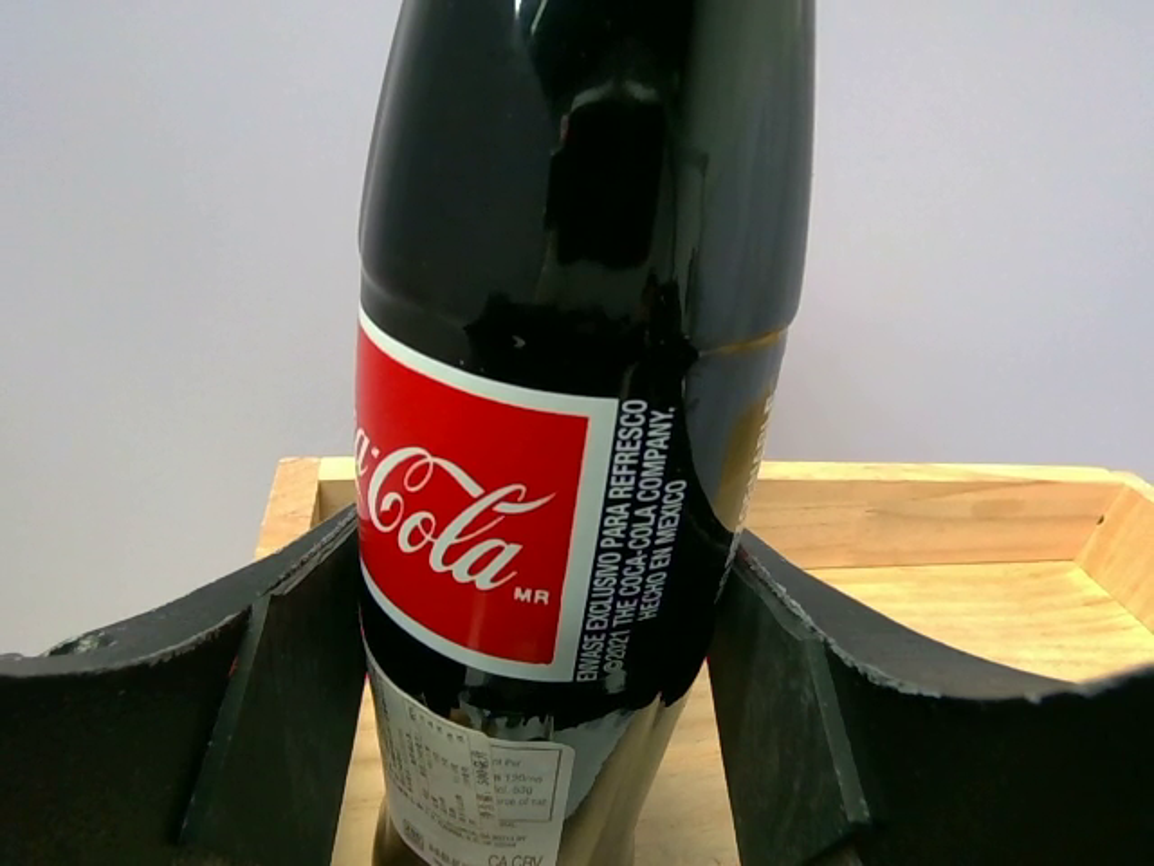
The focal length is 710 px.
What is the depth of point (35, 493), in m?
0.348
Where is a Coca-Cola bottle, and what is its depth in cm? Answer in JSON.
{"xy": [586, 206], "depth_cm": 7.2}
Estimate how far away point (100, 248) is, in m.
0.299
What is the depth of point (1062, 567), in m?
0.356
